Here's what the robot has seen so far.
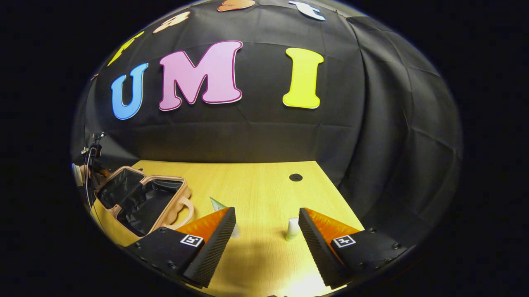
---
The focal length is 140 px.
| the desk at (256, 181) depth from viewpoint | 49.6 centimetres |
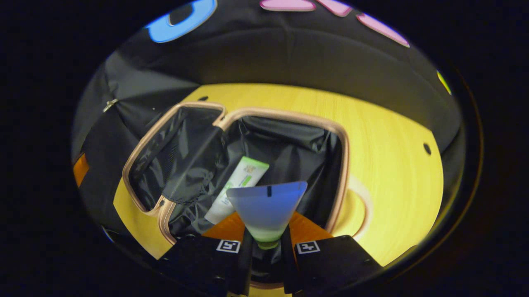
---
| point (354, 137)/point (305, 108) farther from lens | point (305, 108) |
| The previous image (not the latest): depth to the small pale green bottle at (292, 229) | 20.7 centimetres |
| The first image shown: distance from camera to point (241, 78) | 40.5 centimetres |
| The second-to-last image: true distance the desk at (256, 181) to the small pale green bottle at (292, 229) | 30.4 centimetres |
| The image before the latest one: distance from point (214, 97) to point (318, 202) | 54.9 centimetres |
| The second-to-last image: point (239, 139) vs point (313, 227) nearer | point (313, 227) |
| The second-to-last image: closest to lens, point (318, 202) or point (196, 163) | point (318, 202) |
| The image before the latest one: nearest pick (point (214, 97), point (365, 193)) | point (214, 97) |
